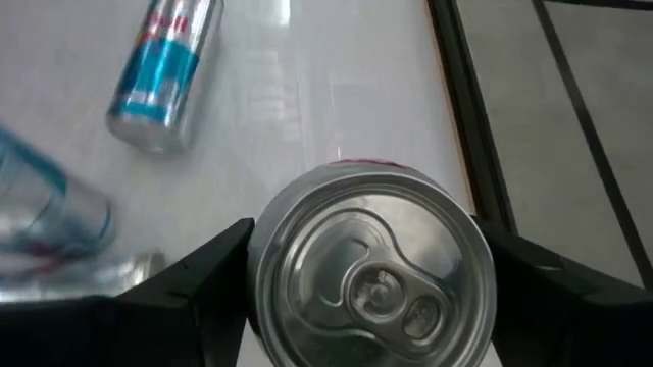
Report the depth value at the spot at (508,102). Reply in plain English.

It's roughly 132.8 cm from the lens.

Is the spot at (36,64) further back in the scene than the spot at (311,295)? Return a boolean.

true

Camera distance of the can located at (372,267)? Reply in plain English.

I'd estimate 8.0 cm.

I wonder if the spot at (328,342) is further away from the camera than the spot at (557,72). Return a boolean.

false

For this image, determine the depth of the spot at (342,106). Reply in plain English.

The spot at (342,106) sits about 29.3 cm away.

